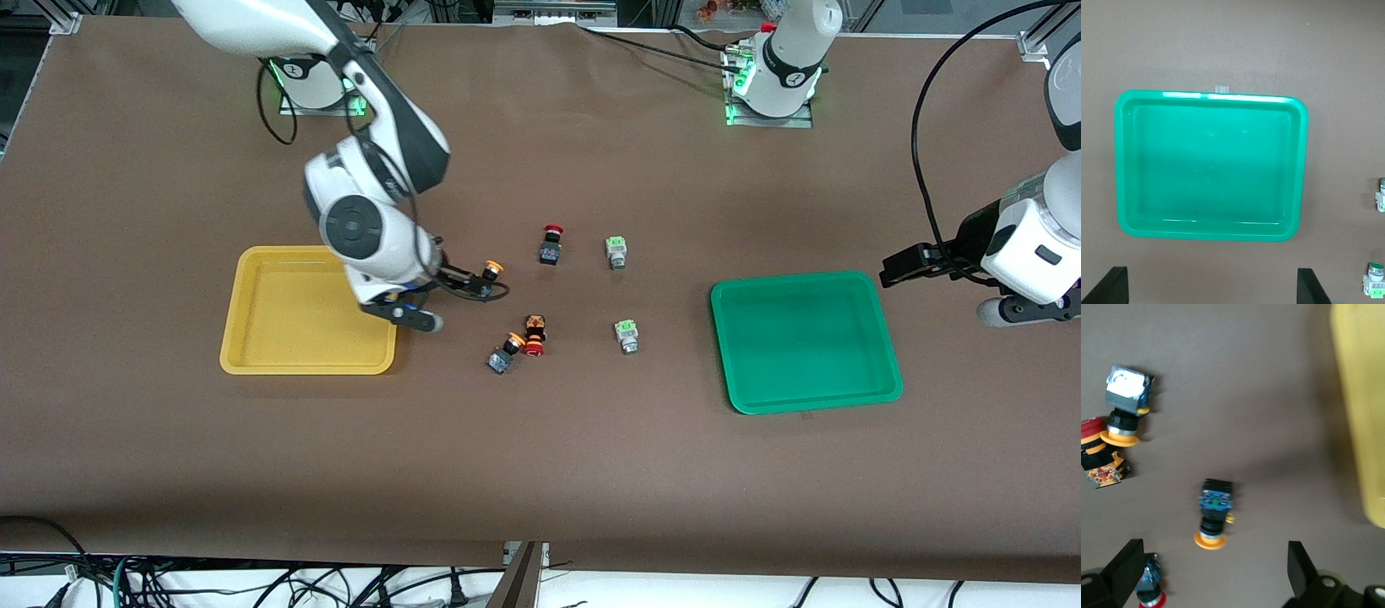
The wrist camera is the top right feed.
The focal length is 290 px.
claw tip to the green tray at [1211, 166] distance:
377 mm
